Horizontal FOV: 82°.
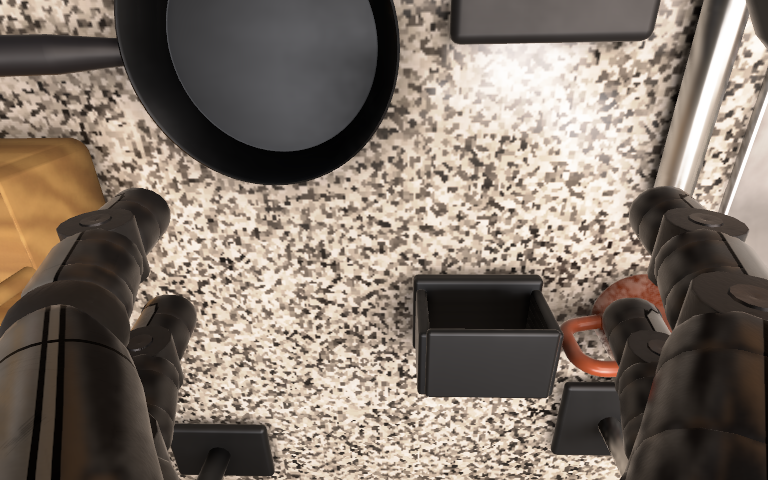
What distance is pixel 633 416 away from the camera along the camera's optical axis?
4.01 inches

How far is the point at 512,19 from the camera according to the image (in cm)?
25.6

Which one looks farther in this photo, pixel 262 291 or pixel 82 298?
pixel 262 291

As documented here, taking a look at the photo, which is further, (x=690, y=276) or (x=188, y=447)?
(x=188, y=447)

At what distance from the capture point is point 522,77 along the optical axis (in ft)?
0.932

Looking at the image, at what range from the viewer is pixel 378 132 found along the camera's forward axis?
0.303 m

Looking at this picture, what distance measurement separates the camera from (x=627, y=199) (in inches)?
12.54

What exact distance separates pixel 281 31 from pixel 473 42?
118mm

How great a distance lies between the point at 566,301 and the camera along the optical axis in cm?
35.9

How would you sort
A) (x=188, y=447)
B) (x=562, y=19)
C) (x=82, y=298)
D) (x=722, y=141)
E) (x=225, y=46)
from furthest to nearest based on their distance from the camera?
(x=188, y=447)
(x=722, y=141)
(x=225, y=46)
(x=562, y=19)
(x=82, y=298)

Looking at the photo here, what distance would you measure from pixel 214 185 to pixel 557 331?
0.259 metres

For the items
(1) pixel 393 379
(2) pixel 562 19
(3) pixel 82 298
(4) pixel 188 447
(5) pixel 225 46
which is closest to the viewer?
(3) pixel 82 298

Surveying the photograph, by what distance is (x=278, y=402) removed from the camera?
1.381 feet

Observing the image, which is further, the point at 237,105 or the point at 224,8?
the point at 237,105

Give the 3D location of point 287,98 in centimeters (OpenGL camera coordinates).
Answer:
(-6.3, 9.3, -29.0)

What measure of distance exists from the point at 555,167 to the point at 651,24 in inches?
3.86

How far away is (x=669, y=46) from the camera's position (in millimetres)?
273

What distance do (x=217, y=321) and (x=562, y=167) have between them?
30.3 centimetres

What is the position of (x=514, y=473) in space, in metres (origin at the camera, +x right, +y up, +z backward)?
(0.135, -0.241, -0.455)

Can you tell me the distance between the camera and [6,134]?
0.312 meters

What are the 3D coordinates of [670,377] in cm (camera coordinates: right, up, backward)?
(3.9, -1.9, -6.1)

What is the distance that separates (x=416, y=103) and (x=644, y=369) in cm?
22.5

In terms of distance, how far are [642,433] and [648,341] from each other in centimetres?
7.3
